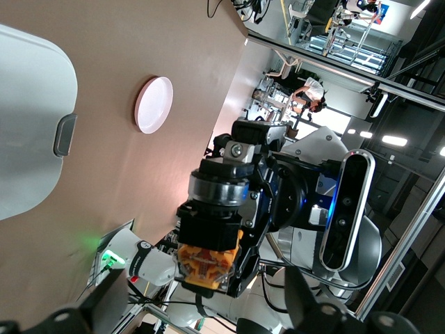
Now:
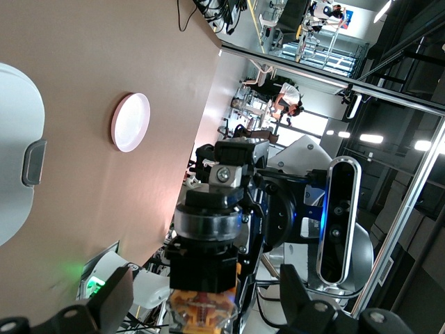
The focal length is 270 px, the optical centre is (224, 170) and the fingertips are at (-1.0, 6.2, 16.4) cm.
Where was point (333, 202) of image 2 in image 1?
[343, 193]
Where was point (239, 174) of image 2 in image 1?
[251, 151]
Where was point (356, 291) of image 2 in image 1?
[359, 284]
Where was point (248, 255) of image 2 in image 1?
[253, 229]
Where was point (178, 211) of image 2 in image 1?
[192, 176]
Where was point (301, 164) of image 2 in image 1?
[317, 154]
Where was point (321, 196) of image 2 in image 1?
[333, 187]
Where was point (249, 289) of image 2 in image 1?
[251, 260]
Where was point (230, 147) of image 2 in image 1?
[246, 127]
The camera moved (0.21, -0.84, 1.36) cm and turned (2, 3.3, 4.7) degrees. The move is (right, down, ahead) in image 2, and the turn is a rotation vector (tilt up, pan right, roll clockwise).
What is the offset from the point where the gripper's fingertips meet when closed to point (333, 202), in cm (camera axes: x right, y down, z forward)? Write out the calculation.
Match in image 1: (343, 193)
Lens distortion: small, but the parallax is too slight for a reliable depth
Estimated depth ≈ 22.7 cm
Right of the camera = (x - centre x) × depth / focal length = (333 - 224) × 22.7 / 270 = 9.2 cm
Down from the camera = (y - centre y) × depth / focal length = (202 - 170) × 22.7 / 270 = 2.7 cm
Offset = (right, down, depth) - fingertips = (9.2, 2.7, 22.7) - (-1.0, 6.2, 16.4) = (10.2, -3.5, 6.3) cm
Between the fingers? no
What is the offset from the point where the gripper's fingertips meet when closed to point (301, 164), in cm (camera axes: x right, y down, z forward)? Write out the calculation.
Match in image 1: (317, 154)
Lens distortion: small
Corrected for the turn = (317, 154) rotated by (-2, -3.3, -4.7) degrees = (299, 157)
Disparity in y = 157 - 164 = -7 px, too small to triangulate
Estimated depth ≈ 28.0 cm
Right of the camera = (x - centre x) × depth / focal length = (301 - 224) × 28.0 / 270 = 8.0 cm
Down from the camera = (y - centre y) × depth / focal length = (164 - 170) × 28.0 / 270 = -0.6 cm
Offset = (right, down, depth) - fingertips = (8.0, -0.6, 28.0) - (-1.0, 6.2, 16.4) = (9.0, -6.8, 11.6) cm
Between the fingers? no
